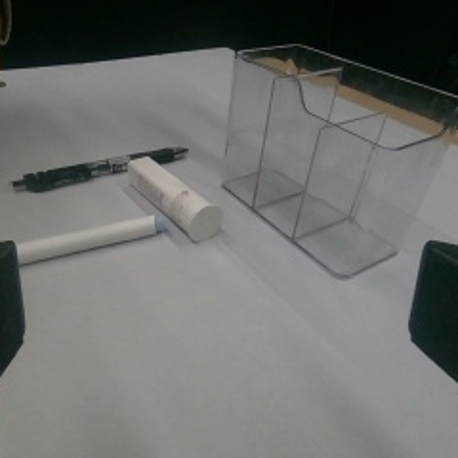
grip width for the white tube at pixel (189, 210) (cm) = 2.3
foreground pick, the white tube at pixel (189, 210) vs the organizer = organizer
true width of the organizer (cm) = 13.1
